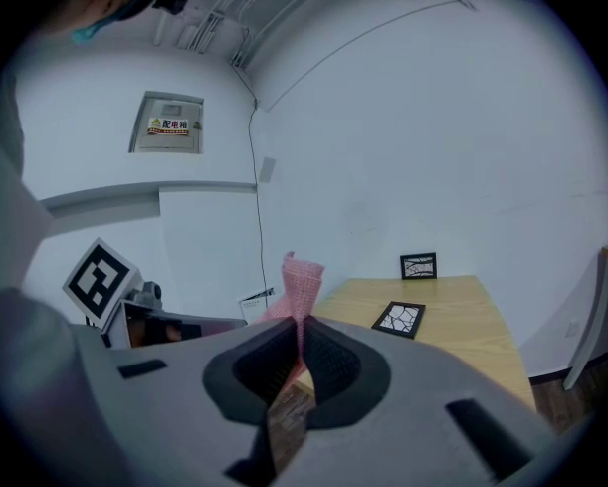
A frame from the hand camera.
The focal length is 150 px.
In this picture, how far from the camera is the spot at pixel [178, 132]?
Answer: About 66.9 centimeters.
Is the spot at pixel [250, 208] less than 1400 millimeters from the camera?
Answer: Yes.
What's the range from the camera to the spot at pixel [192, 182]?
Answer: 74.3 centimeters or so.
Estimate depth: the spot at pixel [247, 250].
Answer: Roughly 100.0 centimeters.
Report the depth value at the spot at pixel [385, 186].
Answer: It's about 59.6 centimeters away.
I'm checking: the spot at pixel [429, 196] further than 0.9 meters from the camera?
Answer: No.
